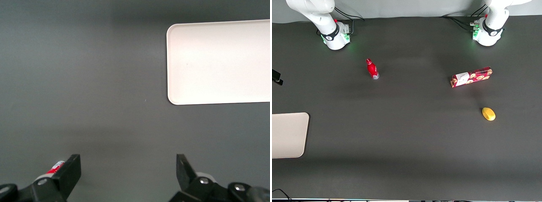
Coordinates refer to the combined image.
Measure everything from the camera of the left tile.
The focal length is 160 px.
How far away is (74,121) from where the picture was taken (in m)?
0.582

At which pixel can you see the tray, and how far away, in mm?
(219, 63), 542 mm

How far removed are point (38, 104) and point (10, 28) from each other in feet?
0.893

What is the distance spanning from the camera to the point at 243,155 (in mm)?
582

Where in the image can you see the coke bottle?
(56, 167)

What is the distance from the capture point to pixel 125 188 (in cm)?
61.1

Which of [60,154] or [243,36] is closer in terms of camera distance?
[243,36]

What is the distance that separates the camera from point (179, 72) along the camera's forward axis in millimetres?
549

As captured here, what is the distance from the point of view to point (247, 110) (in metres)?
0.561

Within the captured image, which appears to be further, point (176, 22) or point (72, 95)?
point (72, 95)

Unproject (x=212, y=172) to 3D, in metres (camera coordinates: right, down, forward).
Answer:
(0.277, 0.262, 0.592)

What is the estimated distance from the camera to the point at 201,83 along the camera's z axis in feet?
1.811

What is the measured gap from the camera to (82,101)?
1.874 ft

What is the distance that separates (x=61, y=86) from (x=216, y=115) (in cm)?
55.4

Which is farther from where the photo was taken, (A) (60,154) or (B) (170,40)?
(A) (60,154)

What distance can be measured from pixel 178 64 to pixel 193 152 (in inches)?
12.54

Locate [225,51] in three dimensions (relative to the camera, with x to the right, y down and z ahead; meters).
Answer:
(0.295, -0.166, 0.537)

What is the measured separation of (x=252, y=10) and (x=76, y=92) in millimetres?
644

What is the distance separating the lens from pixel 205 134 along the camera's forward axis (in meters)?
0.575
